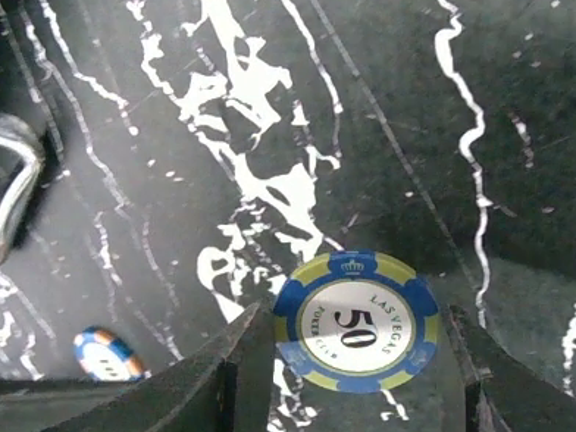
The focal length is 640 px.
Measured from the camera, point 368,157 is 169 mm away.
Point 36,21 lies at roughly 218 mm from the camera.
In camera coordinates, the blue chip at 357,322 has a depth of 147 mm.
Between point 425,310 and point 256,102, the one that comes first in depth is point 425,310.
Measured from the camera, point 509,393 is 85 mm away.
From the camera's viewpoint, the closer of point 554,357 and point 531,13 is point 531,13.
